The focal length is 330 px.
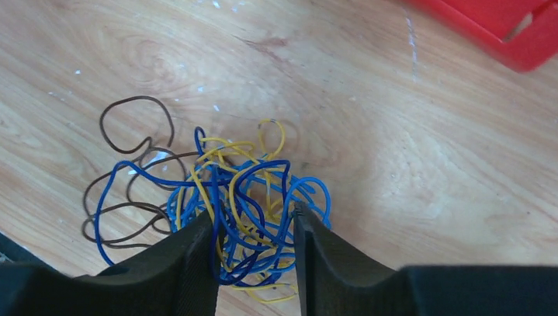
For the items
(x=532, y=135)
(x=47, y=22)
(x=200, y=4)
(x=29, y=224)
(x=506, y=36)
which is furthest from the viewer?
(x=29, y=224)

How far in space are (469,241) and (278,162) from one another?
0.105 meters

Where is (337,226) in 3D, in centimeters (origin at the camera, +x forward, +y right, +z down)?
(18.1, 3.2, 3.7)

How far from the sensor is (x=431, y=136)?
0.164 metres

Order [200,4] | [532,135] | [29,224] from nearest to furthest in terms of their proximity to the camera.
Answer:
1. [532,135]
2. [200,4]
3. [29,224]

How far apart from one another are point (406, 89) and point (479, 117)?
0.036 meters

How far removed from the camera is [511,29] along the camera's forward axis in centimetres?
11.9

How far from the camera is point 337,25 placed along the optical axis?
0.547 feet

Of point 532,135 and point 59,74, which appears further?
point 59,74

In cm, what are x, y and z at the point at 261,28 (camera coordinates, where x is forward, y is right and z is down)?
(17.6, -0.9, -6.8)

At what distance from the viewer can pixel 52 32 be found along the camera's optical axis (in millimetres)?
206

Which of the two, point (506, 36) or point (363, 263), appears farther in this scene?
point (506, 36)

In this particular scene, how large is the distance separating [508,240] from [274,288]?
12.5 centimetres

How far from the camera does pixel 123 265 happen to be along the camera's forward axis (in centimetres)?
7.7

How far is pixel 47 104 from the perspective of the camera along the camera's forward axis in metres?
0.215

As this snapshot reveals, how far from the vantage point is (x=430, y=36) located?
158 mm

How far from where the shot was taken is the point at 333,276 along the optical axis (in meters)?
0.061

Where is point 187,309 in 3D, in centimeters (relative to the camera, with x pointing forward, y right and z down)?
(7.5, -2.1, 3.4)

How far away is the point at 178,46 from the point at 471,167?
0.166 metres

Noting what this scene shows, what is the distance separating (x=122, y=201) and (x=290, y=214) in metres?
0.112

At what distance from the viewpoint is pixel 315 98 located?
17.4 cm

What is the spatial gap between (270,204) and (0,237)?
229 mm

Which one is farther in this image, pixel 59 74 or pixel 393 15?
pixel 59 74
